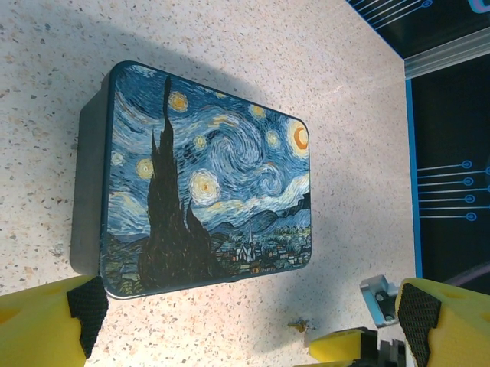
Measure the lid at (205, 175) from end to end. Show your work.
True span ≈ 12.6 cm
Endpoints: (205, 87), (205, 284)
Span in the image = 284 - 87 = 197 px
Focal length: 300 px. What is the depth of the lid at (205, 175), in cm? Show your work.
Depth = focal length × true span / span in the image = 300 × 12.6 / 197 = 19.2 cm
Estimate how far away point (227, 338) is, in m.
0.280
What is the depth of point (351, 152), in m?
0.475
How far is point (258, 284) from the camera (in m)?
0.313
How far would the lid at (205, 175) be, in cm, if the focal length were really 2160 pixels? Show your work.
Depth = focal length × true span / span in the image = 2160 × 12.6 / 197 = 138.2 cm
